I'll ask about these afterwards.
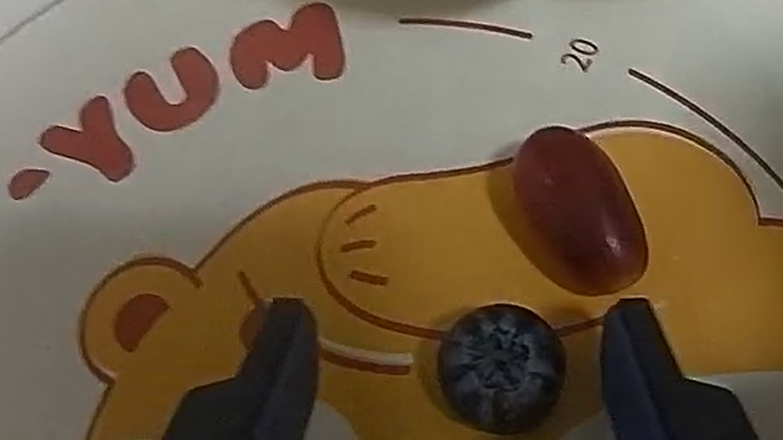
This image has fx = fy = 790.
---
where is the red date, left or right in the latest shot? right
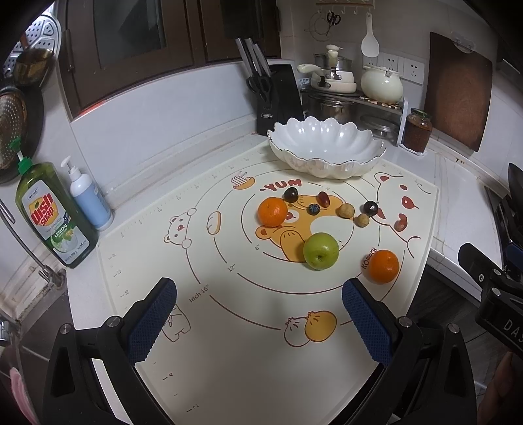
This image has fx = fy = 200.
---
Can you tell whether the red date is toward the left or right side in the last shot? right
